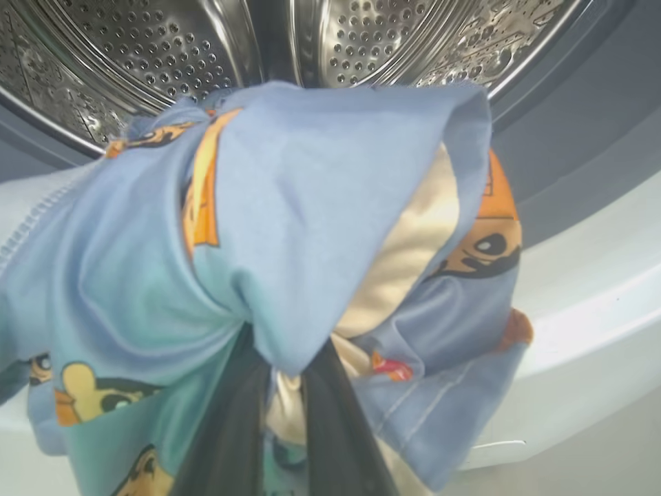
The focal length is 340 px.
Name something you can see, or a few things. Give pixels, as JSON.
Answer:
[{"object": "washing machine", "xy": [610, 275]}, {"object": "clothes", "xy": [293, 193]}]

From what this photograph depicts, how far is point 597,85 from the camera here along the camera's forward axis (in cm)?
11.6

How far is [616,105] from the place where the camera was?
0.109 metres

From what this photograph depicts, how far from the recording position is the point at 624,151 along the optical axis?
0.344 feet

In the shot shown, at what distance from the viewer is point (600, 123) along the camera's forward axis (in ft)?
0.366

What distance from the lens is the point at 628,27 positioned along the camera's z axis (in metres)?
0.110
